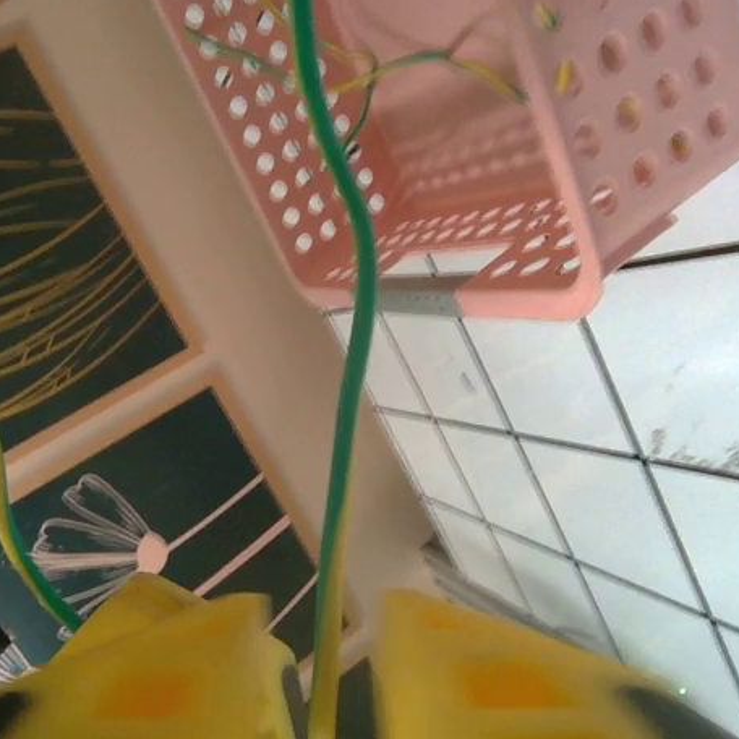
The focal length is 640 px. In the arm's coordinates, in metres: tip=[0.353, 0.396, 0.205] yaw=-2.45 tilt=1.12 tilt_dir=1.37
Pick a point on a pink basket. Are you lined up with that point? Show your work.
Pink basket: pixel (608, 88)
Where the gripper would land if lowered vertically: right of the image
Offset right in the image ~ -0.065 m
Offset up in the image ~ -0.001 m
Image right, in the arm's axes = (cos(yaw), sin(yaw)) = (cos(-2.45), sin(-2.45)) = (-0.770, -0.638)
Image up, in the arm's axes = (-sin(yaw), cos(yaw)) = (0.638, -0.770)
Move = offset right * image right + offset up * image up = -0.065 * (-0.770, -0.638) + (-0.001) * (0.638, -0.770) = (0.049, 0.042) m
Goal = tip + move = (0.353, 0.396) + (0.049, 0.042) = (0.402, 0.438) m
Length of the move = sqrt(0.049**2 + 0.042**2) = 0.065 m
Lined up (within 0.02 m)? 0.065 >= 0.02, so no
